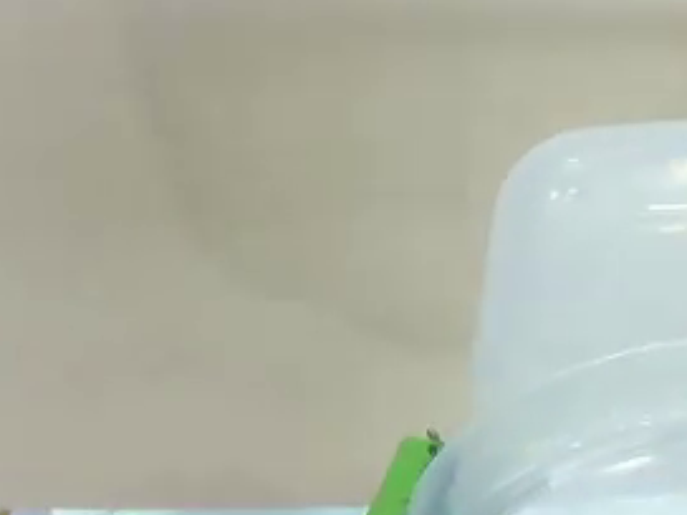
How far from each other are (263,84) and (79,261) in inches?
3.40

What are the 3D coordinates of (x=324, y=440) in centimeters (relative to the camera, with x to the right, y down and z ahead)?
(-0.7, 6.8, 33.6)

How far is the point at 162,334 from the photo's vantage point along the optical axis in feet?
1.013

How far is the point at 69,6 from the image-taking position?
25.0 cm

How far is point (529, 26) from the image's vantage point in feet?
0.851

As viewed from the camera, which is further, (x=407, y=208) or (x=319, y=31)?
(x=407, y=208)

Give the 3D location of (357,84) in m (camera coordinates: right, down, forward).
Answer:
(0.004, -0.051, 0.267)

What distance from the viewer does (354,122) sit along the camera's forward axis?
0.896 feet

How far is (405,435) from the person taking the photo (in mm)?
336

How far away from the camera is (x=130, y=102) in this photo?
0.267 m

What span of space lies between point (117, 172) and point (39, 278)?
0.162 feet

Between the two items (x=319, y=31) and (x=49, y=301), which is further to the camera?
(x=49, y=301)

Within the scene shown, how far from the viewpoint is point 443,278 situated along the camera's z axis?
303mm

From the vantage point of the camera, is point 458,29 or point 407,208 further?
point 407,208

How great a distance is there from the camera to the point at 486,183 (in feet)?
0.938

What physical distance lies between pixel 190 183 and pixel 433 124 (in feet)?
0.251

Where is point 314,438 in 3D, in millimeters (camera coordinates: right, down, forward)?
(-11, 67, 335)

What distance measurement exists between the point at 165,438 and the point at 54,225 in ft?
0.308

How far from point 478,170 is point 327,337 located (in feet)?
0.256

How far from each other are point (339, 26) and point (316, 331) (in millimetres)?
107

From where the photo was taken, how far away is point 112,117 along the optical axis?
269 mm
